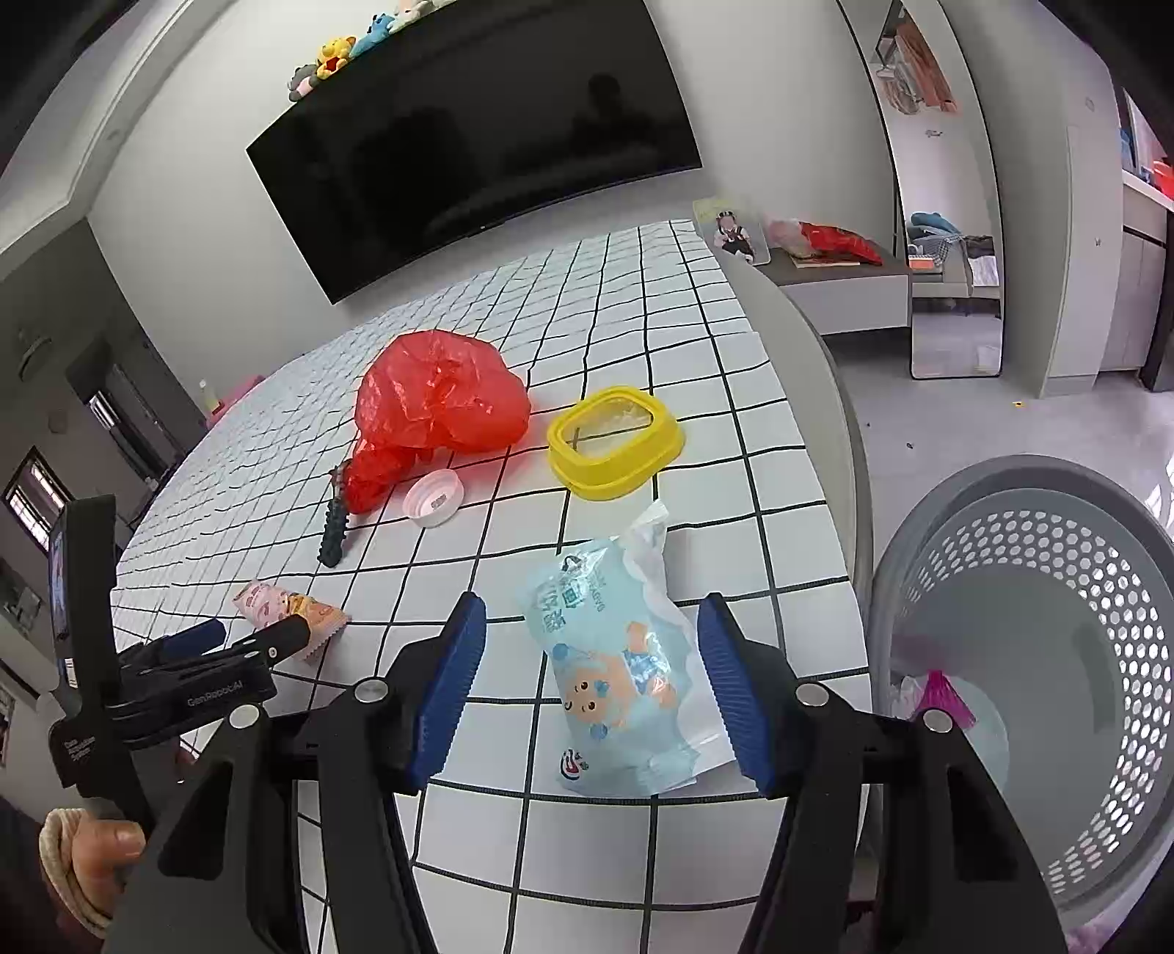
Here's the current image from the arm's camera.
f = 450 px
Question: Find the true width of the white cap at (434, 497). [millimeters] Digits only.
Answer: 41

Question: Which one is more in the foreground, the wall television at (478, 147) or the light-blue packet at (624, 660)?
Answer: light-blue packet

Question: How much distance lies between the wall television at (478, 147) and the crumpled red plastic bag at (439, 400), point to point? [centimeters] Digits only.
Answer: 130.6

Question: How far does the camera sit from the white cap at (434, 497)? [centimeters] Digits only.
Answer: 27.1

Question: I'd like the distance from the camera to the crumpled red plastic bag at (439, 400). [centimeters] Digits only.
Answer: 23.4

